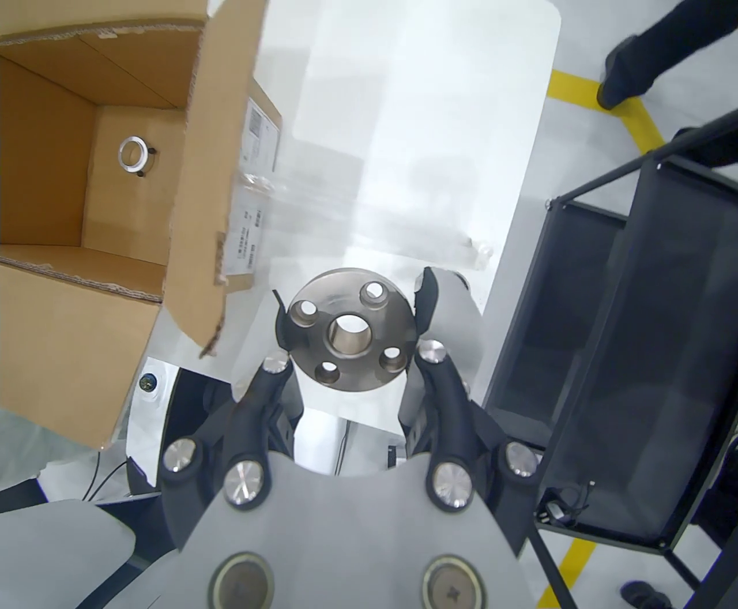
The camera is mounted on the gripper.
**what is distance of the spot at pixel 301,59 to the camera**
In camera coordinates, the spot at pixel 301,59 has a depth of 34.7 cm.

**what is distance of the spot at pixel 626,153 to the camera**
In camera coordinates, the spot at pixel 626,153 has a depth of 84.5 cm.

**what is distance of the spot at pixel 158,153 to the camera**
In camera coordinates, the spot at pixel 158,153 has a depth of 37.4 cm.

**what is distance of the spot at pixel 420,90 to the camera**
In camera coordinates, the spot at pixel 420,90 has a depth of 33.2 cm.

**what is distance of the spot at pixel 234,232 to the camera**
In camera coordinates, the spot at pixel 234,232 has a depth of 32.2 cm.

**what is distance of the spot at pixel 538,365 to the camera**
In camera coordinates, the spot at pixel 538,365 has a depth of 88.2 cm.

